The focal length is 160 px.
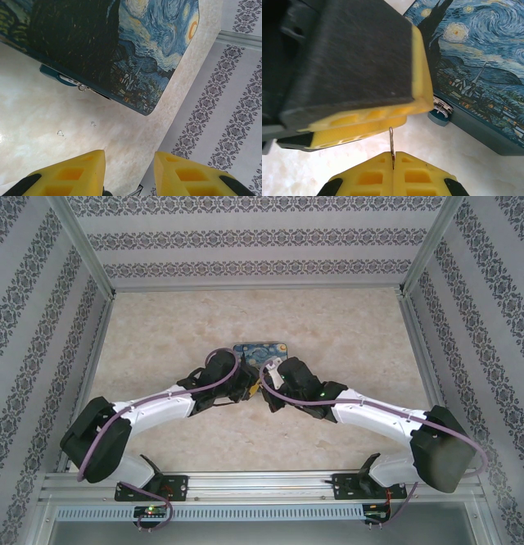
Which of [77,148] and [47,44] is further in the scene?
[77,148]

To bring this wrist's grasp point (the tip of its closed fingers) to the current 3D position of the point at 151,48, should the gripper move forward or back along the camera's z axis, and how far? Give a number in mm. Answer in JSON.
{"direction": "forward", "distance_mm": 34}

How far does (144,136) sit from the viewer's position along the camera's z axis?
42.7 cm

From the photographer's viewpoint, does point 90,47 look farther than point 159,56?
No

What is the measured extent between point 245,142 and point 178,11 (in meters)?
0.611

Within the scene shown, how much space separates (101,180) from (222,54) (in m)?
0.766

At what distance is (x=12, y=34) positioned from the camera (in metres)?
0.053

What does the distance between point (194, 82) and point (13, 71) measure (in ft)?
2.255

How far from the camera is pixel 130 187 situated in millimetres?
512

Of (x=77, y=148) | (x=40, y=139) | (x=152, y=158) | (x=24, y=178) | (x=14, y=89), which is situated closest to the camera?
(x=24, y=178)

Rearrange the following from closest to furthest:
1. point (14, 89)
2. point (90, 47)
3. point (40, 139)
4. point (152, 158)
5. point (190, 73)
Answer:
point (90, 47)
point (14, 89)
point (40, 139)
point (190, 73)
point (152, 158)

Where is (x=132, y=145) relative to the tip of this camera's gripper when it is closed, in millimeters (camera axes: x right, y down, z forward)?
(9, 76, 291)

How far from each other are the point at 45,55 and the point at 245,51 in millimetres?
795

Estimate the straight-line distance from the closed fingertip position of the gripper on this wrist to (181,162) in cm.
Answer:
3.1

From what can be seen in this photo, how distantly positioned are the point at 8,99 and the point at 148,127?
1.120 feet

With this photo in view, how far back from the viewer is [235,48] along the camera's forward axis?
0.668 metres

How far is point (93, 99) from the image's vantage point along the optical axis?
21.1 centimetres

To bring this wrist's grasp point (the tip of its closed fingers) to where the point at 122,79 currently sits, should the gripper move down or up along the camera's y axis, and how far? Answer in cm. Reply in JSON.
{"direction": "up", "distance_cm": 4.8}

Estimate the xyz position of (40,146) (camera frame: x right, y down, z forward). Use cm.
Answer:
(-9.5, 5.2, 17.4)

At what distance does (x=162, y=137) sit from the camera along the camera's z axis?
1.918ft

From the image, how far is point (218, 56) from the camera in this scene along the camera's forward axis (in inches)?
27.03

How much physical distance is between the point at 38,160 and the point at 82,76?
14.7cm

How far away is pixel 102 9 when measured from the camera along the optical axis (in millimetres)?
77

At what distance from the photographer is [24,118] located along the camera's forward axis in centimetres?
14.7

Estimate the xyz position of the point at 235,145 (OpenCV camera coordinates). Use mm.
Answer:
(386, 167, 575)

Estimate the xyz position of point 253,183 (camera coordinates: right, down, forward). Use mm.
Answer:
(412, 278, 526)
